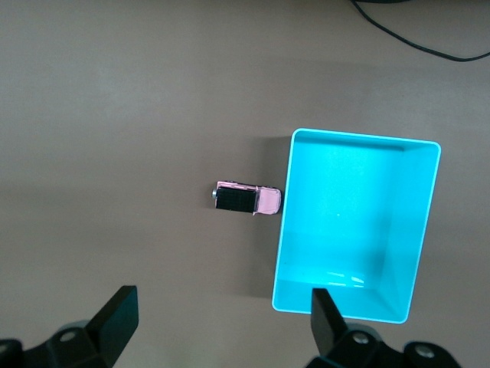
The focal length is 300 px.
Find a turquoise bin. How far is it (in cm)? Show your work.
Location: (417, 229)
Edge pixels: (282, 217), (424, 234)
Size in pixels = sqrt((424 - 282)**2 + (234 - 217)**2) = 143 px
Real size ~ 24.0 cm
Depth = focal length * real size / size in pixels = 300 * 24.0 / 143 = 50.3 cm
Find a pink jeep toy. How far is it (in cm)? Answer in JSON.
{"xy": [245, 198], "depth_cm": 54.6}
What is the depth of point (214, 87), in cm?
54.1
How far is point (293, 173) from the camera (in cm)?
55.9
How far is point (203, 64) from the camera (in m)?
0.536
